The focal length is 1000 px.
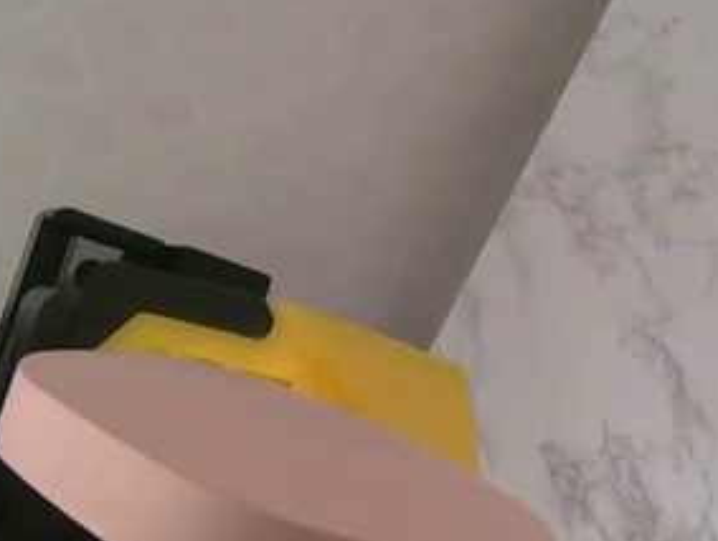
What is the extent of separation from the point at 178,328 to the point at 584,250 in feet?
1.623

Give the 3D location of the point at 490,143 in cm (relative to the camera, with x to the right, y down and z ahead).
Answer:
(10.1, -9.6, 75.6)

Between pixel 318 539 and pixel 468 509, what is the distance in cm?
1.9

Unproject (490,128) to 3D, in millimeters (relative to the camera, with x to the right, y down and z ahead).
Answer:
(100, -106, 751)

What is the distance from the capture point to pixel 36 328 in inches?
6.43

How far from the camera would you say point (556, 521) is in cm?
56.1

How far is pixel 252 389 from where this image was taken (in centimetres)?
10.6

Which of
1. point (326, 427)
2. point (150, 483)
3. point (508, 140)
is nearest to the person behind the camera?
point (150, 483)

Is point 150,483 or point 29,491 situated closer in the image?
point 150,483

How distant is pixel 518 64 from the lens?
2.421ft

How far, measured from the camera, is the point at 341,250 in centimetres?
75.0

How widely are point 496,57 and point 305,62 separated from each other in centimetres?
14.4

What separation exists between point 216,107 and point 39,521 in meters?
0.527

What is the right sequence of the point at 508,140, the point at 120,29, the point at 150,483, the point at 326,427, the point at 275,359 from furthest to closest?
the point at 508,140 → the point at 120,29 → the point at 275,359 → the point at 326,427 → the point at 150,483

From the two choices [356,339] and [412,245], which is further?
[412,245]

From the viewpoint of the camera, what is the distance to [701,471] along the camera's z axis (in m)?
0.479

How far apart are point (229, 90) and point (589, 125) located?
237mm

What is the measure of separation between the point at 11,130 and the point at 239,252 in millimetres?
171

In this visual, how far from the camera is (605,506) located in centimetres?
53.0

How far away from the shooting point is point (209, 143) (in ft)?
2.236

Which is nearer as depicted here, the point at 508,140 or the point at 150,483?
the point at 150,483

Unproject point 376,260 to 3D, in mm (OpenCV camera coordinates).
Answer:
(15, -7, 764)

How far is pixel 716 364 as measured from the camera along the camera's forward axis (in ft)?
1.610
